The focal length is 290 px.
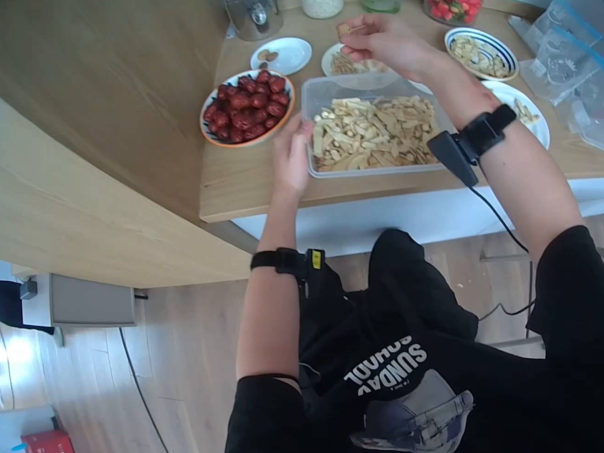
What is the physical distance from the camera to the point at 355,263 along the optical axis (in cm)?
125.5

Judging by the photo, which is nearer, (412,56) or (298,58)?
(412,56)

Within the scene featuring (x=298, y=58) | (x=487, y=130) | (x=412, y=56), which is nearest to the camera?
(x=487, y=130)

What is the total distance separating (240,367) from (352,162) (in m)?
0.325

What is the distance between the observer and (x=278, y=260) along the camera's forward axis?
363 mm

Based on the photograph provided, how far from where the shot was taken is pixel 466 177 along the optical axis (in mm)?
275

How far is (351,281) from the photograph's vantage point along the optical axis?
3.921 feet

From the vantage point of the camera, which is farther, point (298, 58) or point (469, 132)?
point (298, 58)

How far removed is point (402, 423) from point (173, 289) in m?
1.302

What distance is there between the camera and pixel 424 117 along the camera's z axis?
1.342 ft

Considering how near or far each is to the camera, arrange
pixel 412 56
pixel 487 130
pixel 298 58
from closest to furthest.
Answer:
pixel 487 130 < pixel 412 56 < pixel 298 58

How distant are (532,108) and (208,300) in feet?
4.675

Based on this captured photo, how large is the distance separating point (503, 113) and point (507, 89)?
32.5 cm

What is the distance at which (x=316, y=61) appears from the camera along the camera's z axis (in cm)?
53.0

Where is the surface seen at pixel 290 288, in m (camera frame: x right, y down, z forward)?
(-0.016, 0.079, 0.361)

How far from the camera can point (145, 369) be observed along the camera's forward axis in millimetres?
1285

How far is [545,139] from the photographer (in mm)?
379

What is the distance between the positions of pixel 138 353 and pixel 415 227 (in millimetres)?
1564

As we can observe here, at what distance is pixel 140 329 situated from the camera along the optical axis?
1.323 meters

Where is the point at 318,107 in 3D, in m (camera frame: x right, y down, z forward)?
(0.022, -0.194, 0.438)

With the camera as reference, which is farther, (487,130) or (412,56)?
(412,56)

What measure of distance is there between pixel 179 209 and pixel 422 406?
0.439 m

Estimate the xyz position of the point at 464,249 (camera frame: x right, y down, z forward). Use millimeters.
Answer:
(746, 104, 1158)
